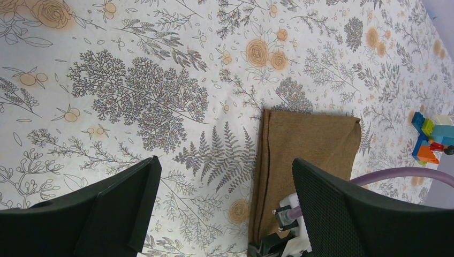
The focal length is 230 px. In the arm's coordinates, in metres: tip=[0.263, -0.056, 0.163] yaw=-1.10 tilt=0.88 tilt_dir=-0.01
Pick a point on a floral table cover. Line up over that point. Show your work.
Floral table cover: pixel (141, 78)
Going straight down, the gripper lands at: (164, 132)
Gap right in the image ≈ -0.025 m
Gap up in the image ≈ 0.063 m
Image right, in the arm's axes = (cos(yaw), sin(yaw)) = (cos(-1.10), sin(-1.10)) = (0.454, -0.891)
Image up, in the arm's axes = (-sin(yaw), cos(yaw)) = (0.891, 0.454)
Move = gap right × image right + gap up × image up = -0.025 × (0.454, -0.891) + 0.063 × (0.891, 0.454) = (0.045, 0.051) m
Goal = tip + move = (0.263, -0.056) + (0.045, 0.051) = (0.308, -0.005) m
Length of the move = √(0.045² + 0.051²) = 0.068 m
Already lined up (within 0.02 m)? 0.068 ≥ 0.02, so no
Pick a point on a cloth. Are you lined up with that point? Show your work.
Cloth: pixel (319, 138)
Going straight down, the gripper lands at: (164, 132)
Gap right in the image ≈ 0.264 m
Gap up in the image ≈ -0.024 m
Image right, in the arm's axes = (cos(yaw), sin(yaw)) = (cos(-1.10), sin(-1.10)) = (0.454, -0.891)
Image up, in the arm's axes = (-sin(yaw), cos(yaw)) = (0.891, 0.454)
Move = gap right × image right + gap up × image up = 0.264 × (0.454, -0.891) + (-0.024) × (0.891, 0.454) = (0.098, -0.246) m
Goal = tip + move = (0.263, -0.056) + (0.098, -0.246) = (0.361, -0.302) m
Length of the move = √(0.098² + (-0.246)²) = 0.265 m
Lined up (within 0.02 m)? 0.265 ≥ 0.02, so no
